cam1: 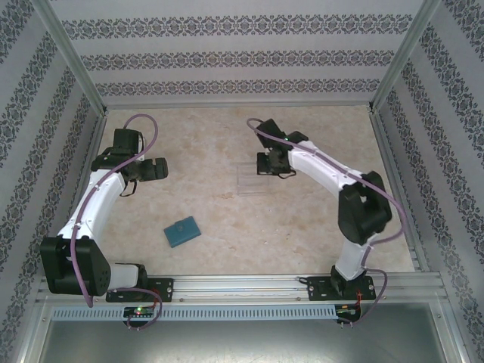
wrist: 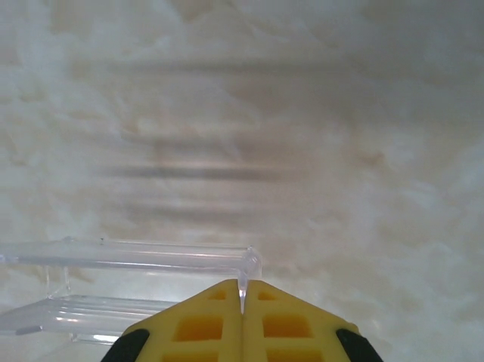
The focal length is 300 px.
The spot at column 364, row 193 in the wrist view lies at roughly 18.2 centimetres from the camera.
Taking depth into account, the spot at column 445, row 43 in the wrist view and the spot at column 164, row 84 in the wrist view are 16.7 centimetres apart.
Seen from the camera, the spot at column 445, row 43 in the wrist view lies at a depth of 16.7 centimetres.
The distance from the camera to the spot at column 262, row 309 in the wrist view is 7.2 centimetres.
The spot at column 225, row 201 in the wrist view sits 19.2 centimetres from the camera.
